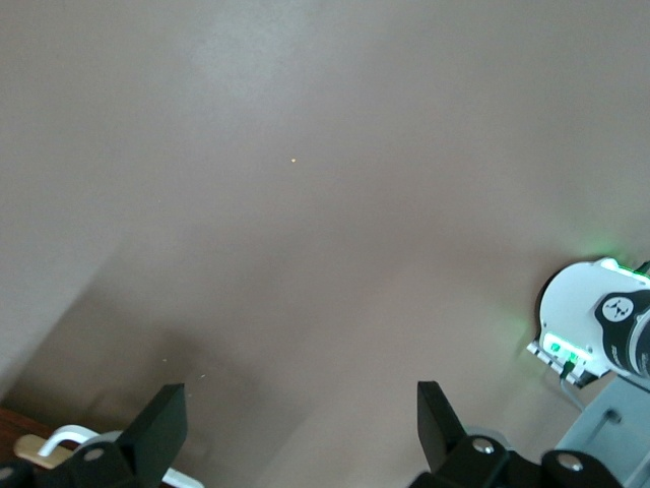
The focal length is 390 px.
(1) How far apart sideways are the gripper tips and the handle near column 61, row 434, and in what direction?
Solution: Left by 24 cm.
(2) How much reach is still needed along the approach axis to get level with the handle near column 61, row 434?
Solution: Approximately 19 cm.
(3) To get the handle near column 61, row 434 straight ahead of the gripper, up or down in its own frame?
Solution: Down.
